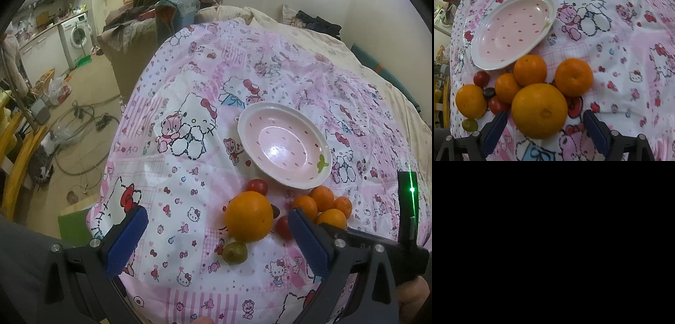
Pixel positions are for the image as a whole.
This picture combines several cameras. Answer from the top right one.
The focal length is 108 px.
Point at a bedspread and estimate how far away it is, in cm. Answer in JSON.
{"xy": [628, 53], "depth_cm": 10.9}
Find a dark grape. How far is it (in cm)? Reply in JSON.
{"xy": [489, 92], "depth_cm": 16.6}
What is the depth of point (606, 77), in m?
0.116
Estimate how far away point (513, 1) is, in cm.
20.4
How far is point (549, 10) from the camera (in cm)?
16.5
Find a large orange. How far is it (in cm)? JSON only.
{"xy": [539, 109], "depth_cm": 9.8}
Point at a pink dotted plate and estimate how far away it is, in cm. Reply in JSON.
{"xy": [512, 30], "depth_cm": 20.1}
